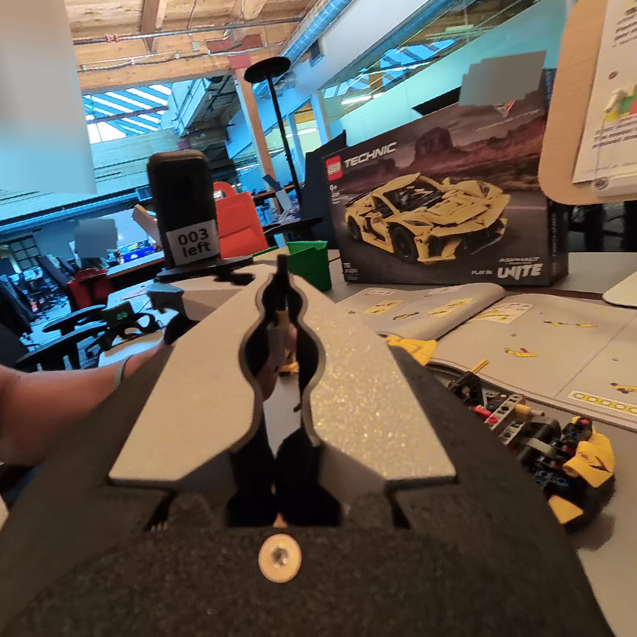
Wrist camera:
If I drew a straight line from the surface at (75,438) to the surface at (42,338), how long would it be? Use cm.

Approximately 462.4 cm

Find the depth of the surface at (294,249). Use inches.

Approximately 35.2 in

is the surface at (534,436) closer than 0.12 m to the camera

No

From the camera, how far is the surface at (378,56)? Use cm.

Approximately 490.2 cm

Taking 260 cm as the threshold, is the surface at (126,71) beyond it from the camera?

Yes

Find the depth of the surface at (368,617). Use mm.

Approximately 45 mm

